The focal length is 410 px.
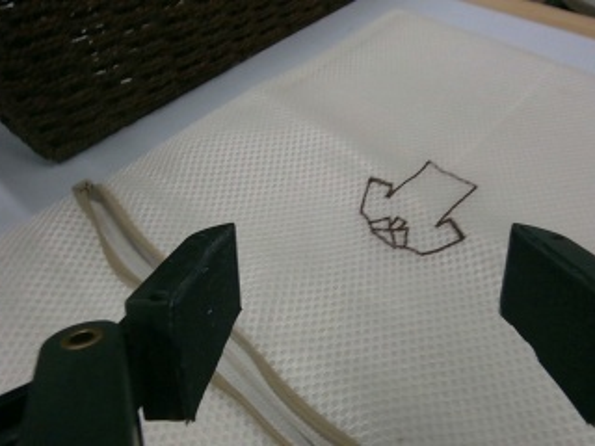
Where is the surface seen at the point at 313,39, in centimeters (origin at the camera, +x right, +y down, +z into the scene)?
(1.4, -15.6, 34.2)

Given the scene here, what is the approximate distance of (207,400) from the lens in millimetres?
163

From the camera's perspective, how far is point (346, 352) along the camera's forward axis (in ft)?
0.550

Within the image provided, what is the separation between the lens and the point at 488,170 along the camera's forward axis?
0.225m

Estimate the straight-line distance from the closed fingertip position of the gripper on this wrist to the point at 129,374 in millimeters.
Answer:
68

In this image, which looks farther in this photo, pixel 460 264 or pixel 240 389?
pixel 460 264

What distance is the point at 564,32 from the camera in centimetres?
32.0

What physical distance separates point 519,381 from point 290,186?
0.148 metres

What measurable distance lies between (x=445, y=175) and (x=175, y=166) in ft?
0.527

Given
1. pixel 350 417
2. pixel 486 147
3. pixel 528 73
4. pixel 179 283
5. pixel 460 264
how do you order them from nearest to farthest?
pixel 179 283 → pixel 350 417 → pixel 460 264 → pixel 486 147 → pixel 528 73

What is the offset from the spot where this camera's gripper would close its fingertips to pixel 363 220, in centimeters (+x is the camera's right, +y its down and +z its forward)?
(1.6, -0.8, 10.0)

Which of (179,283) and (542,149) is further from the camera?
(542,149)

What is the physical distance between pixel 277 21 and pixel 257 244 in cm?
21.6

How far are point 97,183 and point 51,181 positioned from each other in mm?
30

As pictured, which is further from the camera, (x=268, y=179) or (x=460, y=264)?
(x=268, y=179)

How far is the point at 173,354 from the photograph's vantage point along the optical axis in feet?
0.232

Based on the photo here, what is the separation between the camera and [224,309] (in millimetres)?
92

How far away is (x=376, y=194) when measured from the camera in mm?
221

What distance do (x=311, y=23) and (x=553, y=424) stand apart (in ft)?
1.135

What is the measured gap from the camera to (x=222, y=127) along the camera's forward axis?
27.4cm

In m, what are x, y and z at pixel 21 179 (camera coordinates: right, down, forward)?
(-0.167, -0.027, 0.261)

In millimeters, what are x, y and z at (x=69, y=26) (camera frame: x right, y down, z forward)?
(-125, -109, 235)

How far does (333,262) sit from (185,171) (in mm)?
111

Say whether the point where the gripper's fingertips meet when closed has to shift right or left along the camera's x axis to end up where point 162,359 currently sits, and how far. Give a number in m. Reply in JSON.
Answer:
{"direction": "left", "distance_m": 0.042}

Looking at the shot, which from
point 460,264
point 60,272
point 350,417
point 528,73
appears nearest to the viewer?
point 350,417

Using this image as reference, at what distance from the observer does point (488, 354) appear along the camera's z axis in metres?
0.159

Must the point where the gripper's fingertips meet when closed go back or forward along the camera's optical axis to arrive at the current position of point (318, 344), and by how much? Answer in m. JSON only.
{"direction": "forward", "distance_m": 0.060}
